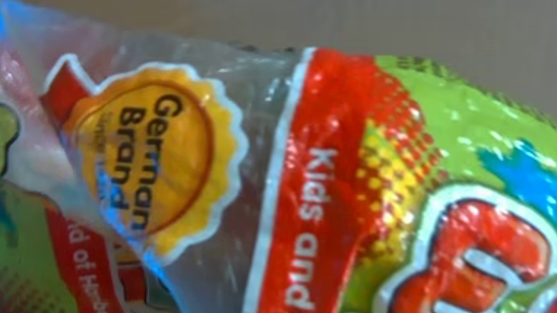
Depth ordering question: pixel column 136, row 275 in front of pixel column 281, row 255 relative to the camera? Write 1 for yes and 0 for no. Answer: 0
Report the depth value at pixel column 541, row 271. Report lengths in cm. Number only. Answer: 6.3
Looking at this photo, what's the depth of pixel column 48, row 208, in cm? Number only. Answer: 8.3
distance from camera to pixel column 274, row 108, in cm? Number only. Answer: 6.5
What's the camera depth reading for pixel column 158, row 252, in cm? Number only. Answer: 6.7
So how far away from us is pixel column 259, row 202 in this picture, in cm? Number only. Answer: 6.3
